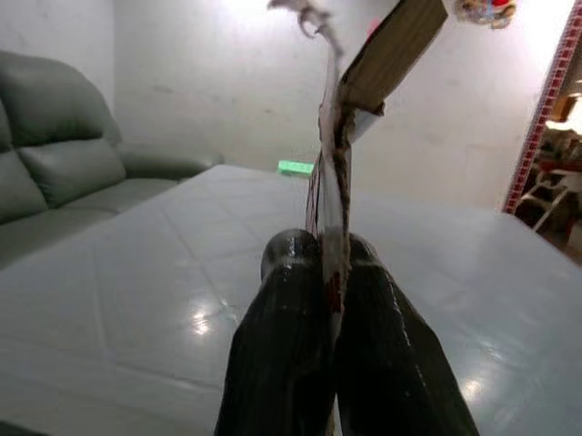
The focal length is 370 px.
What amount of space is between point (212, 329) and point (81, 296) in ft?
0.415

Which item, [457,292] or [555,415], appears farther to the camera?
[457,292]

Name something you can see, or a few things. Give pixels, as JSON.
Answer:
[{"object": "scrap", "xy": [339, 154]}]

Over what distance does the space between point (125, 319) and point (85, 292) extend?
0.062 m

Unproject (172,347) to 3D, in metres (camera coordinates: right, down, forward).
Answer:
(-0.095, 0.100, 0.288)

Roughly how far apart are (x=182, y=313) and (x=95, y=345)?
0.074 meters

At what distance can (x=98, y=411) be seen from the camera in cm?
22.6

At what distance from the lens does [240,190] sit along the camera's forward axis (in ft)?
2.719

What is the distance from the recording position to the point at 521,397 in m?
0.291

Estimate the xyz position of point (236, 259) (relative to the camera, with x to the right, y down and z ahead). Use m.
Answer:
(-0.071, 0.050, 0.458)

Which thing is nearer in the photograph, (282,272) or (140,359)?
(282,272)

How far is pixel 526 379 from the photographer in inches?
12.39

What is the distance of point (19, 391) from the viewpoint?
0.762ft

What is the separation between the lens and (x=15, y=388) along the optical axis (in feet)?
0.767

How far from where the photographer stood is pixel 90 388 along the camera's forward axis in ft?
0.790

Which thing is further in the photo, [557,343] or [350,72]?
[557,343]

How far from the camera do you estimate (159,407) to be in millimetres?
235

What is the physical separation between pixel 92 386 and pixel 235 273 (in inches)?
7.81
